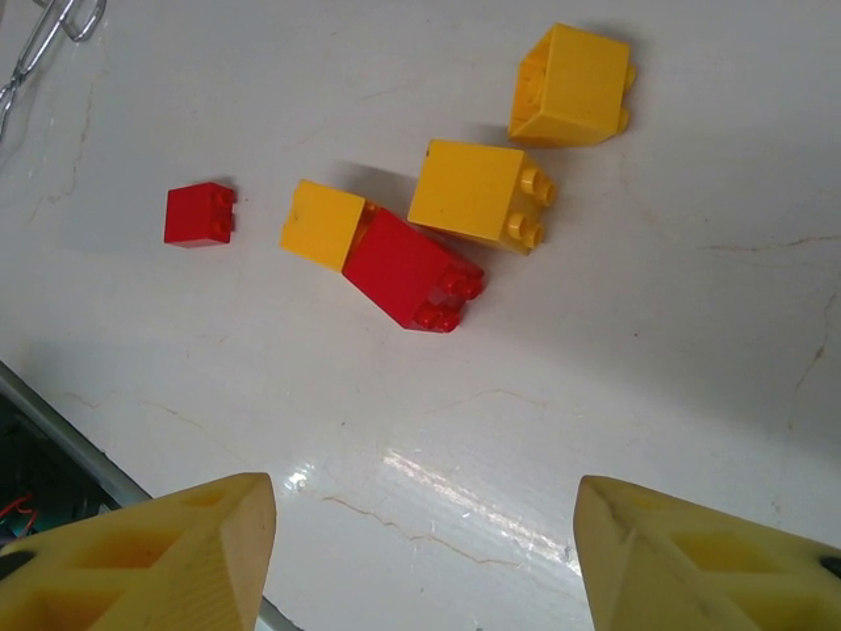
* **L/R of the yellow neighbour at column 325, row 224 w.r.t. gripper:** left
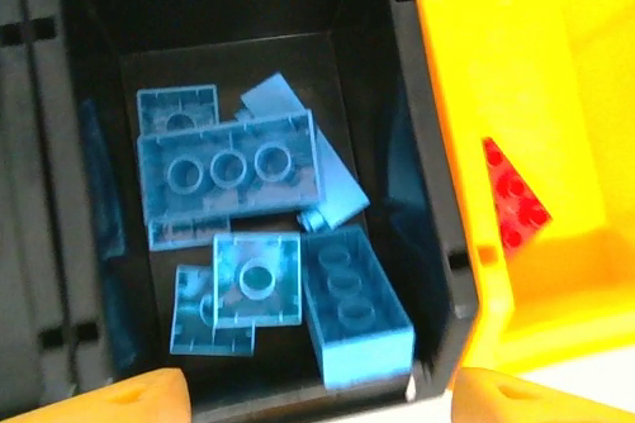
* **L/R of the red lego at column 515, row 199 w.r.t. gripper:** right
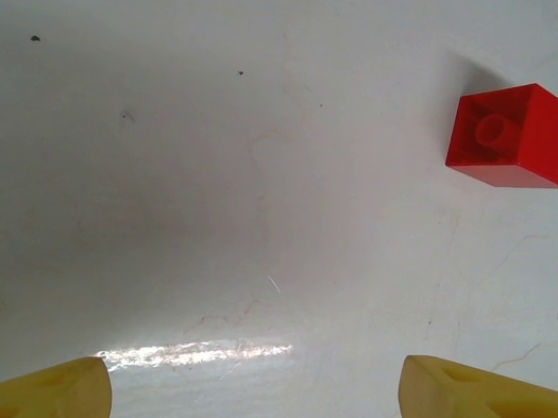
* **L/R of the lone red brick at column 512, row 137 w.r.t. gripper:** right
